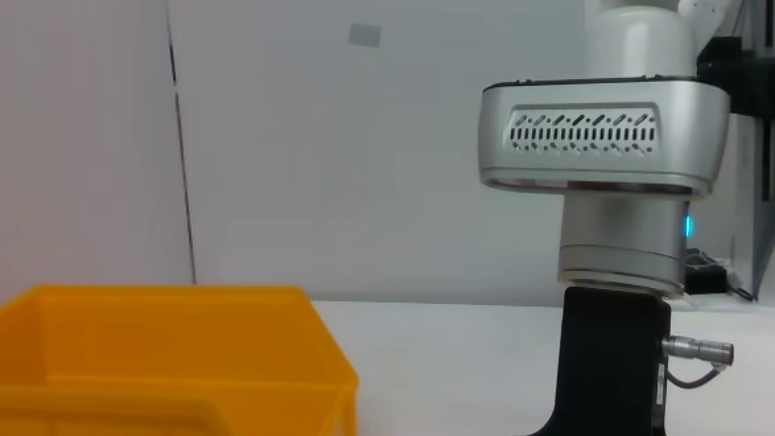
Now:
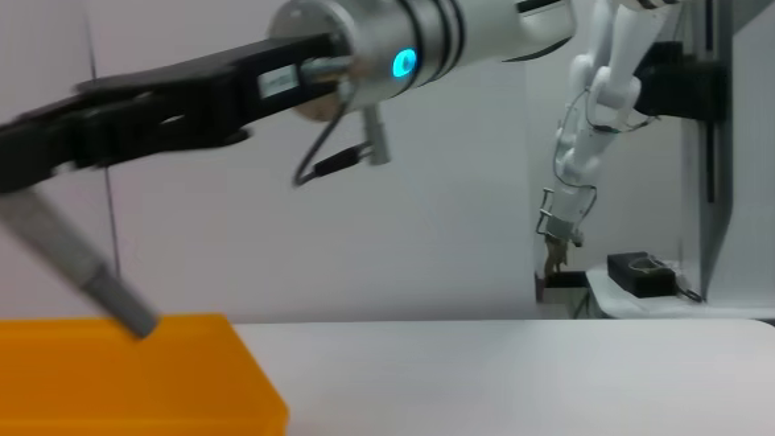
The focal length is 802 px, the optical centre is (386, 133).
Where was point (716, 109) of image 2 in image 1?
[772, 106]
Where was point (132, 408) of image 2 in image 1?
[215, 371]
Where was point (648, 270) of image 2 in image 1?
[699, 266]
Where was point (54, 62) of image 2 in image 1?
[137, 48]
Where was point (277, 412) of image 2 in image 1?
[349, 380]
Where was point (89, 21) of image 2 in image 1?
[168, 10]
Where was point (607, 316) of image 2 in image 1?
hidden
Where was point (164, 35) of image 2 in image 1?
[238, 23]
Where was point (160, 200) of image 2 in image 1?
[230, 180]
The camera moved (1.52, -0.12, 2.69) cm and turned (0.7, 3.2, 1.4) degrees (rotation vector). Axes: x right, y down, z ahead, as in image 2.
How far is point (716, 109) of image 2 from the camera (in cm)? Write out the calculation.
In image 1: (772, 106)
Lens distortion: small
Corrected for the turn = (772, 106) rotated by (-0.7, -3.2, -1.4) degrees = (717, 108)
Parallax in x = 717 − 716 = 1 px, too small to triangulate
Depth ≈ 184.4 cm
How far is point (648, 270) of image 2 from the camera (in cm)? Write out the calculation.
In image 1: (699, 266)
Lens distortion: small
Corrected for the turn = (699, 266) rotated by (-0.7, -3.2, -1.4) degrees = (652, 266)
Parallax in x = 652 − 648 = 4 px, too small to triangulate
Depth ≈ 200.2 cm
